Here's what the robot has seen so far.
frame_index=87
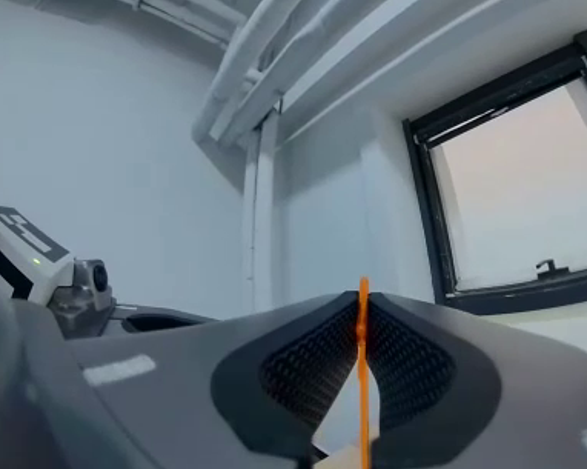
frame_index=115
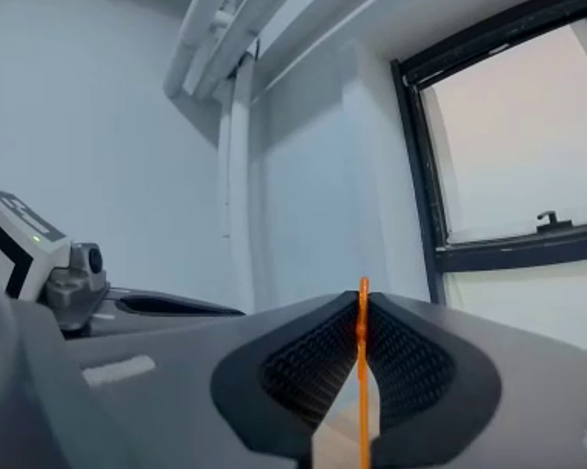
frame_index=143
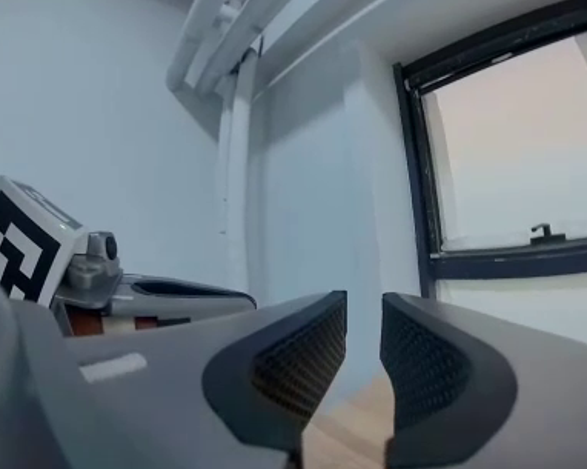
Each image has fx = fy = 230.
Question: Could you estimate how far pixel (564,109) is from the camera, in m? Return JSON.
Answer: {"estimate_m": 0.32}

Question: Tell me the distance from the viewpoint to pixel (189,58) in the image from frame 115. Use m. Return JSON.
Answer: {"estimate_m": 1.01}

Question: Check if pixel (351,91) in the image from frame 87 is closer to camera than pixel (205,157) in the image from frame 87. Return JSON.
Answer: {"estimate": true}

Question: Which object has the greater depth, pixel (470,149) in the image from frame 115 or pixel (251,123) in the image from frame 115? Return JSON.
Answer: {"estimate": "pixel (251,123) in the image from frame 115"}

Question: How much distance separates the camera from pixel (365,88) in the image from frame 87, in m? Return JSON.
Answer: {"estimate_m": 0.88}

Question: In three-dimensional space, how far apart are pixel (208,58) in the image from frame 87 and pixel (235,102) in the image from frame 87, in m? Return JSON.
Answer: {"estimate_m": 0.49}

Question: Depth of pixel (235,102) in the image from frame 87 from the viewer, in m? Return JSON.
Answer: {"estimate_m": 1.71}

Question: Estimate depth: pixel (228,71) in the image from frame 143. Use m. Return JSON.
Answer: {"estimate_m": 1.10}

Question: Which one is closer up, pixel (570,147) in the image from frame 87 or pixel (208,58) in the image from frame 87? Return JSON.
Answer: {"estimate": "pixel (570,147) in the image from frame 87"}

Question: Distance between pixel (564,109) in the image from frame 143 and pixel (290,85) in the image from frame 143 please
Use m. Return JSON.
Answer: {"estimate_m": 1.19}

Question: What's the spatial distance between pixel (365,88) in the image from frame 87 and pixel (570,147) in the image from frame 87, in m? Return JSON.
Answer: {"estimate_m": 0.90}

